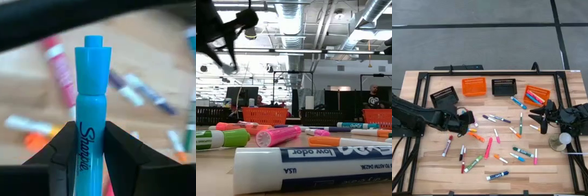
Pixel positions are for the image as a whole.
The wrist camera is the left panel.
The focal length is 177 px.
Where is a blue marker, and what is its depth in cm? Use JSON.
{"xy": [92, 103], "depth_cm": 8.8}
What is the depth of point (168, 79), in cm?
32.4
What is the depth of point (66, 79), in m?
0.214
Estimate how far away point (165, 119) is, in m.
0.322
